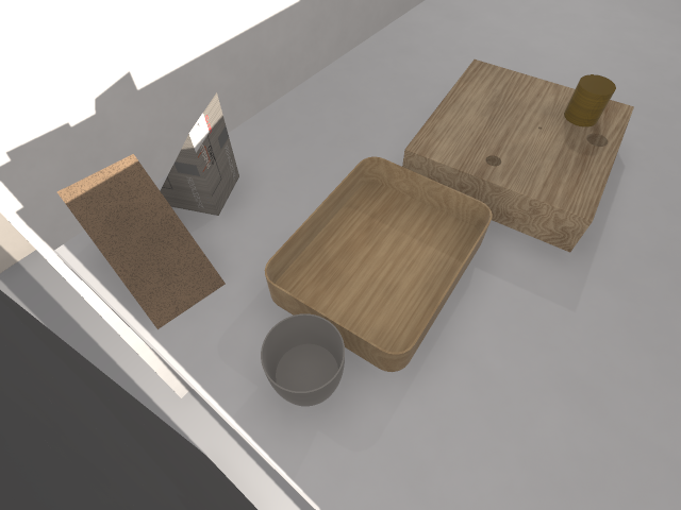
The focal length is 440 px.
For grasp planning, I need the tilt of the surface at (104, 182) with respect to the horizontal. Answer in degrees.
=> 34
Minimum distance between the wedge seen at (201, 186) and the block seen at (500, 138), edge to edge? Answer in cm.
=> 19.9
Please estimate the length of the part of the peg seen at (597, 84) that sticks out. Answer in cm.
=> 4.3
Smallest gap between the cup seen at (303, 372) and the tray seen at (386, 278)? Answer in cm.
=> 0.9
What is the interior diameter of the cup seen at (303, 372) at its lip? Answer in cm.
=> 6.5
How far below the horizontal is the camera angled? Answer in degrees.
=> 55
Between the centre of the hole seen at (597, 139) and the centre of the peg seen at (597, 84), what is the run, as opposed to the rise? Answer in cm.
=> 4.2
